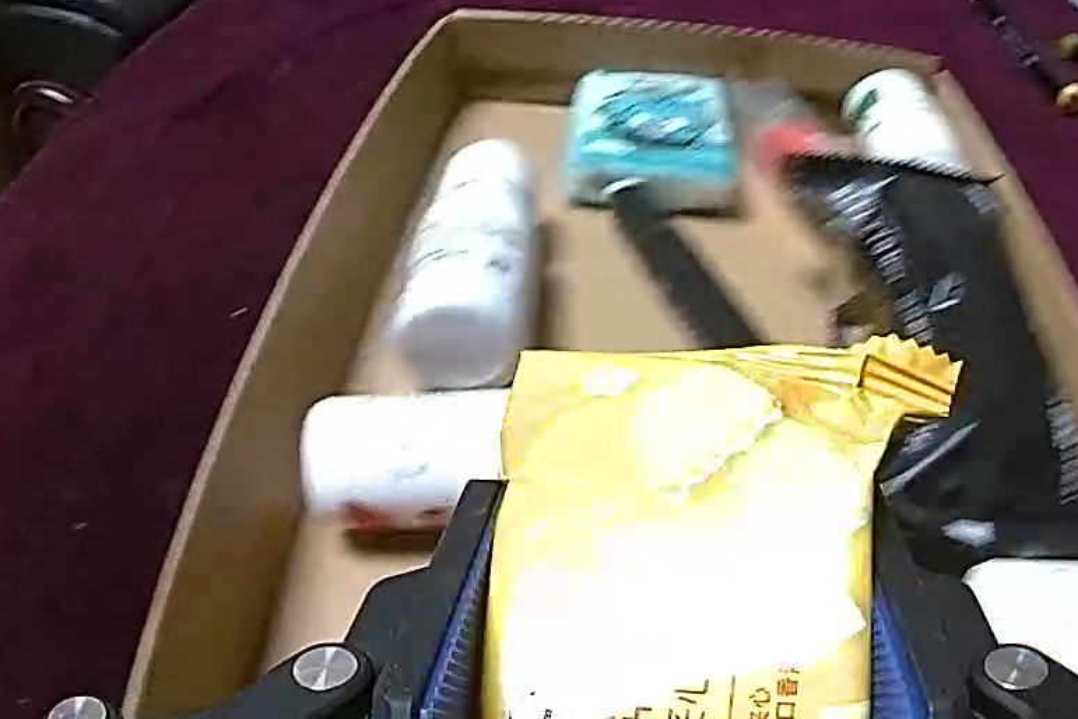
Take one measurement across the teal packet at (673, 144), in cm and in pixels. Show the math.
Physical size ≈ 5.9 cm
Opposite edges: (565, 138), (740, 148)
Size in pixels = √((740 − 565)² + (148 − 138)²) = 175 px
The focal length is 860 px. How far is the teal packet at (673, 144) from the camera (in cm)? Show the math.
Distance = focal length × physical size ÷ size in pixels = 860 × 5.9 ÷ 175 = 29.0 cm
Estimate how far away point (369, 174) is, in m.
0.24
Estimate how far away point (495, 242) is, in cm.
21.3
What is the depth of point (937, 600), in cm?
8.7
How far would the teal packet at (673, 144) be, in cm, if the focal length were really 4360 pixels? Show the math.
Distance = focal length × physical size ÷ size in pixels = 4360 × 5.9 ÷ 175 = 147.0 cm
